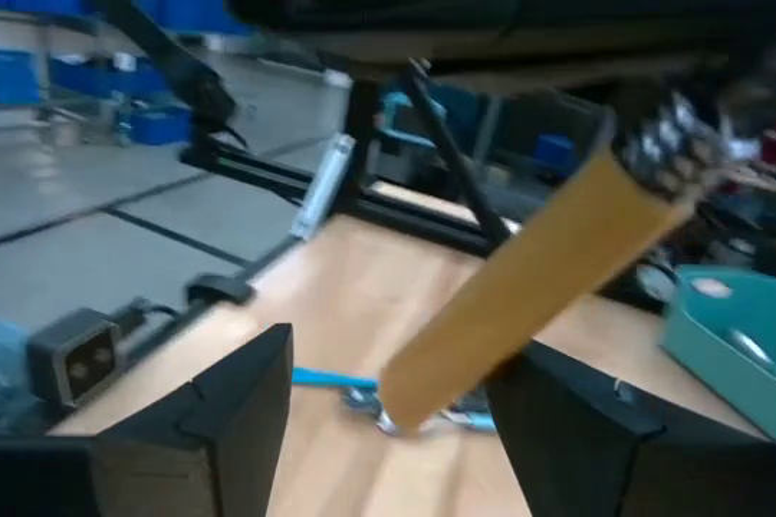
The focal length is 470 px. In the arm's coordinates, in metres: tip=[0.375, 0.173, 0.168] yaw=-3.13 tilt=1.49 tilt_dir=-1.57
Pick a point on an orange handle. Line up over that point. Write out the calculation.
Orange handle: pixel (526, 280)
Where the gripper would land: (386, 339)
Gap right in the picture ≈ 0.016 m
Gap up in the picture ≈ -0.024 m (as if seen from straight overhead; perspective puts the point's pixel above the landing spot)
Picture right, in the arm's axes = (cos(yaw), sin(yaw)) = (cos(-3.13), sin(-3.13)) = (-1.000, -0.012)
Picture up, in the arm's axes = (-sin(yaw), cos(yaw)) = (0.012, -1.000)
Move = gap right × picture right + gap up × picture up = 0.016 × (-1.000, -0.012) + (-0.024) × (0.012, -1.000) = (-0.016, 0.024) m
New position = tip + move = (0.375, 0.173) + (-0.016, 0.024) = (0.359, 0.197) m
Distance to move = √((-0.016)² + 0.024²) = 0.029 m
Already lined up (within 0.02 m)? 0.029 ≥ 0.02, so no
